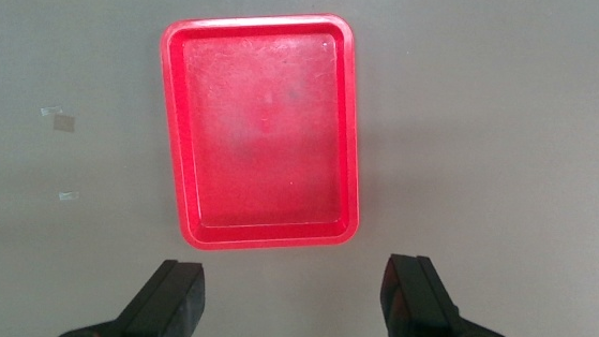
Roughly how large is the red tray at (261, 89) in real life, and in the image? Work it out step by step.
Real span ≈ 32.9 cm
Opposite edges: (256, 18), (265, 246)
Apparent span = √((265 − 256)² + (246 − 18)²) = 228 px
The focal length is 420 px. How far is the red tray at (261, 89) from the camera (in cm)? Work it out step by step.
Distance from the camera = focal length × real span / apparent span = 420 × 32.9 / 228 = 60.6 cm
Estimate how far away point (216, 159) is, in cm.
62.3
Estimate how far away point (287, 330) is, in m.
0.680
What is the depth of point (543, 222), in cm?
65.1
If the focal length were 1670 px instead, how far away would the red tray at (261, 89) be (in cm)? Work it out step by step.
Distance from the camera = focal length × real span / apparent span = 1670 × 32.9 / 228 = 241.0 cm
